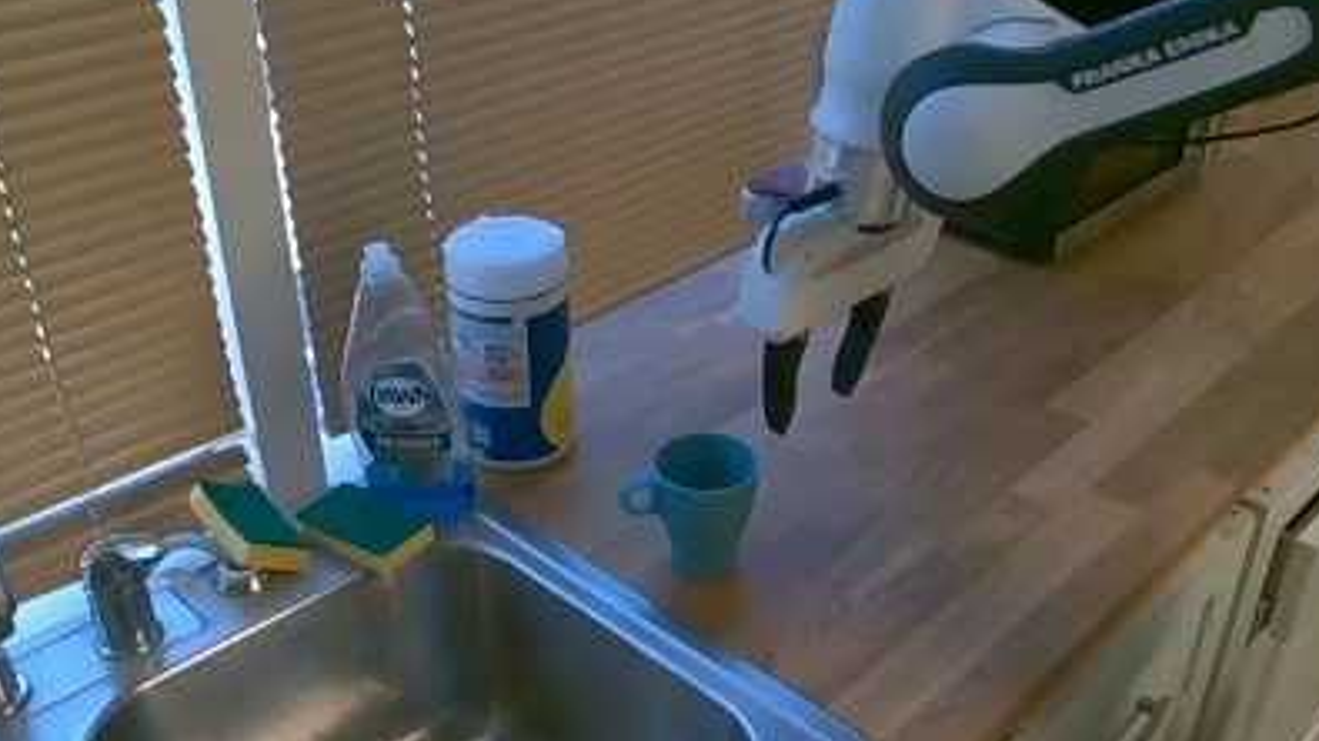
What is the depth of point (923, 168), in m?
0.741
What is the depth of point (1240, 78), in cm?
66.3
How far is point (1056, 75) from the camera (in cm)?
69.7
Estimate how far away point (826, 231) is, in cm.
86.3
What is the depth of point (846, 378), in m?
1.024
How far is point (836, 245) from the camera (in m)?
0.880
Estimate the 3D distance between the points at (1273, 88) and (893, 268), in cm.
33.0
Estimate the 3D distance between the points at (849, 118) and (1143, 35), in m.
0.211
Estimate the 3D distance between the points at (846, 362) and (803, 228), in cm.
19.0
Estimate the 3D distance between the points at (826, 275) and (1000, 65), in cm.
21.2
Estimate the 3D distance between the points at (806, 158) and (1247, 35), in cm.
29.8
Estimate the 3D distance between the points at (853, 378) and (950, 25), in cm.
29.9
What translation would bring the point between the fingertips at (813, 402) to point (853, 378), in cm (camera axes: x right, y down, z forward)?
3.3, -1.7, 1.7
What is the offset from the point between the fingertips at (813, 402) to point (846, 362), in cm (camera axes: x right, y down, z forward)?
2.8, -3.0, 1.6
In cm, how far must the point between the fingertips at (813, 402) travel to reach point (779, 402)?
5.6
